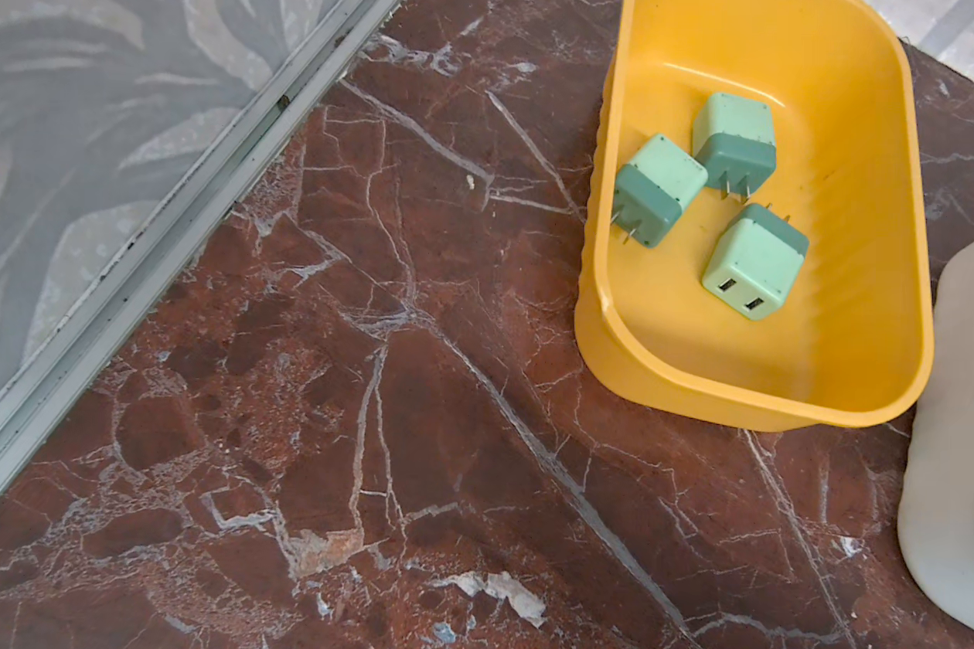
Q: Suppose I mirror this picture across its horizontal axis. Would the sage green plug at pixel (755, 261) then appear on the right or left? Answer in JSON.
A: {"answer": "right"}
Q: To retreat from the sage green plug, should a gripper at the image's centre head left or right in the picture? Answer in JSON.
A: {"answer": "left"}
